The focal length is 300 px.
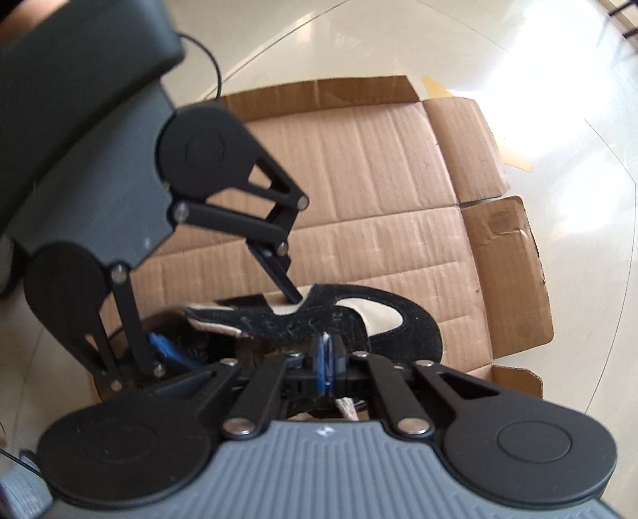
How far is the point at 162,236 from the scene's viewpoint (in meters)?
0.113

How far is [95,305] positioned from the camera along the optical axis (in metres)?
0.100

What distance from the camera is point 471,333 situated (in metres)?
0.240

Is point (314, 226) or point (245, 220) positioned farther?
point (314, 226)

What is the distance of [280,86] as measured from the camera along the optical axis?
0.246 meters

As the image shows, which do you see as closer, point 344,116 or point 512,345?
point 512,345

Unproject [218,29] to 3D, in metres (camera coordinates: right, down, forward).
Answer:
(-0.158, -0.341, 0.301)

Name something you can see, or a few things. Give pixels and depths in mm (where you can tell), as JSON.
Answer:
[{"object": "shoelace", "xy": [347, 409]}, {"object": "shoe", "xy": [359, 315], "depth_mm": 184}]

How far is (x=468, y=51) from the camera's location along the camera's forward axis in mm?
316

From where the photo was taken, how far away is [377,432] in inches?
2.10

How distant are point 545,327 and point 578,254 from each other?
5.57 inches

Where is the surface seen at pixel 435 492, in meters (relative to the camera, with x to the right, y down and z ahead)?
(0.017, 0.036, 0.035)

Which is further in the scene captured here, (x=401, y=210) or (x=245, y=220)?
(x=401, y=210)

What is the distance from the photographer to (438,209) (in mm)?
259

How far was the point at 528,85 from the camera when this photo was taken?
314 millimetres

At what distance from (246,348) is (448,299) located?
173mm

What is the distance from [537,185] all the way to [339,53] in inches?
11.31

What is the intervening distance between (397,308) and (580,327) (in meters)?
0.262
